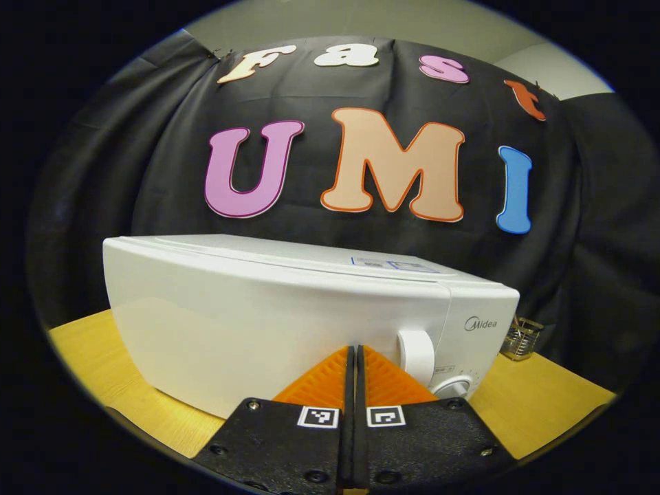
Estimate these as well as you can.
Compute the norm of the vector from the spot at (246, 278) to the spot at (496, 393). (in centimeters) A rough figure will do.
44 cm.
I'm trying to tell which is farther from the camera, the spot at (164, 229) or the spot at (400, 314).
The spot at (164, 229).
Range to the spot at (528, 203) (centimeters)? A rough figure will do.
42 cm.
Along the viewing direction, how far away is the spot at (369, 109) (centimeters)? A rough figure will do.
44 cm.
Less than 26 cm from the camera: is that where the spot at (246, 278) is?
Yes.
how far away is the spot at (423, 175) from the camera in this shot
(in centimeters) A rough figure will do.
44 cm.
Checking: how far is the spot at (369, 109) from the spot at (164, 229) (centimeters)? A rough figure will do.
71 cm.
